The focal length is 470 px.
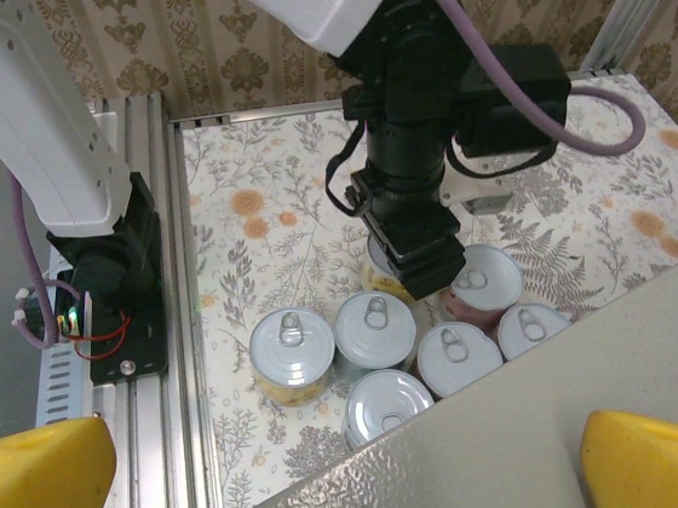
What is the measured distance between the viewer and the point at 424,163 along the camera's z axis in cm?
32.3

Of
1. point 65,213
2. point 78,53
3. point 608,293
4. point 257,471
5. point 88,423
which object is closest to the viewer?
point 88,423

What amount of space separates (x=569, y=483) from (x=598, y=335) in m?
0.036

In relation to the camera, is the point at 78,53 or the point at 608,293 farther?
the point at 78,53

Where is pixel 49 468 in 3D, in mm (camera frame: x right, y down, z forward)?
(-46, 34, 75)

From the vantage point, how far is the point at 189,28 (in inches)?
23.96

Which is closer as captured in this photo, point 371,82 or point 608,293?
point 371,82

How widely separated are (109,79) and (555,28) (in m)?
0.677

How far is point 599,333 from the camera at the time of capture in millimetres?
112

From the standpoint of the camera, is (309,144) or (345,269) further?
(309,144)

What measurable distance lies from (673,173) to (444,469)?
0.707 m

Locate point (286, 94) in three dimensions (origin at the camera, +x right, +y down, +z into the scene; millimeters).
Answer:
(-81, -246, 733)

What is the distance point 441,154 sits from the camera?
1.074ft

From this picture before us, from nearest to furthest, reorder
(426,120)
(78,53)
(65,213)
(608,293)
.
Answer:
1. (426,120)
2. (65,213)
3. (608,293)
4. (78,53)

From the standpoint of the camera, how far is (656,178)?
24.62 inches

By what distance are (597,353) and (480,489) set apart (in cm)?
4.4

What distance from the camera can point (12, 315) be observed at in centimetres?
48.2

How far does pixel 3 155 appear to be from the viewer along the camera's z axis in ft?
0.986

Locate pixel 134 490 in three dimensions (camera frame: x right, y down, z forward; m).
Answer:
(-0.173, 0.201, 0.397)

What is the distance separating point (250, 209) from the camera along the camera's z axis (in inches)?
22.36

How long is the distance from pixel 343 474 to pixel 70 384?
0.444m

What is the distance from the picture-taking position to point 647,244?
56.3 cm

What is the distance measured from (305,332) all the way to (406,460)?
33.0cm
